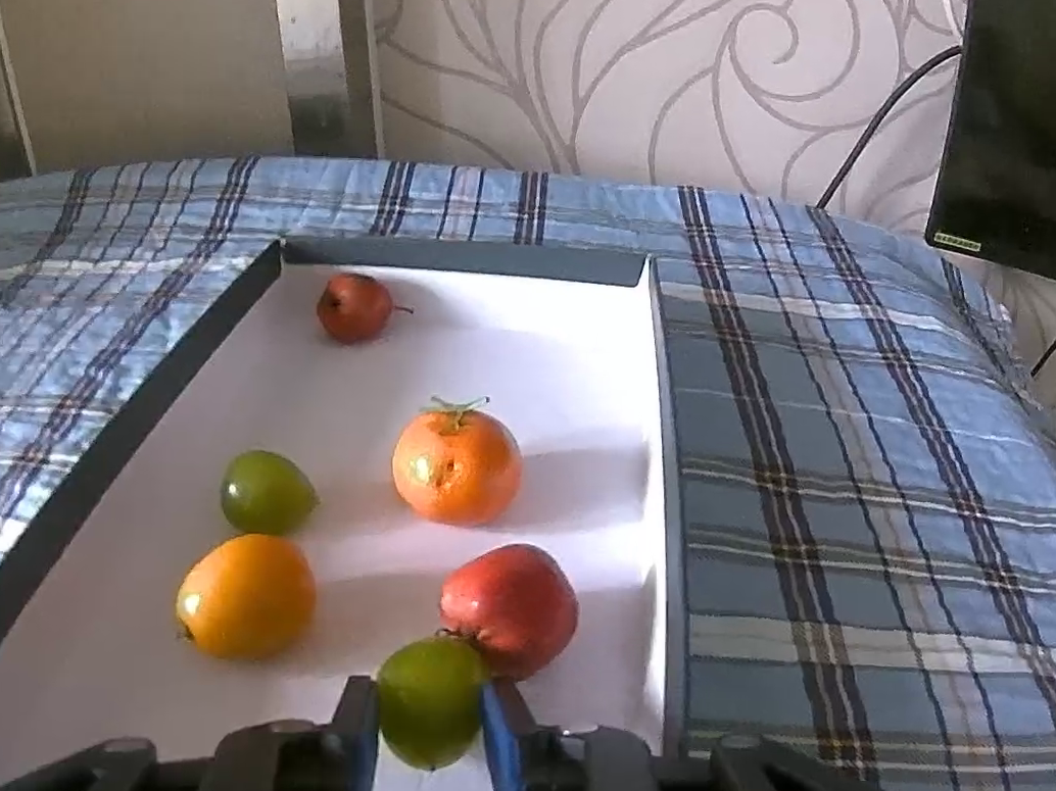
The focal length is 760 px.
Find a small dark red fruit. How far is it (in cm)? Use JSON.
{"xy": [353, 307], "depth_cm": 32.3}
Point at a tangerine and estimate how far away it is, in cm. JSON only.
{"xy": [456, 467], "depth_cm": 22.6}
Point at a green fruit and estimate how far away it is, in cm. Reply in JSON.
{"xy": [433, 712], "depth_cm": 13.4}
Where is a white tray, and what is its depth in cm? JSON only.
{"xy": [596, 312], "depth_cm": 31.9}
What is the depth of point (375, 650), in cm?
20.9
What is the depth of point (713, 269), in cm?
38.4
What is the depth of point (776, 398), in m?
0.296
